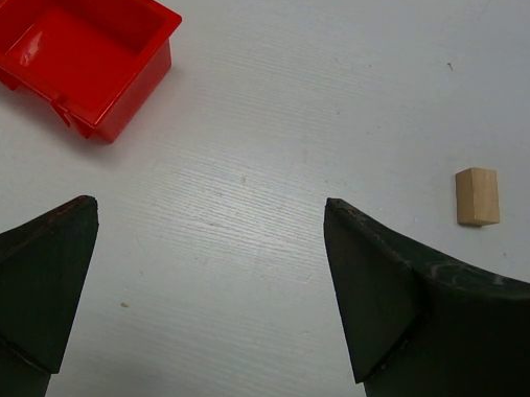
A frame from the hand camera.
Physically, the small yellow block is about 5.2 cm in length.
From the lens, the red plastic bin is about 41.6 cm away.
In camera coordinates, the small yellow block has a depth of 36.9 cm.
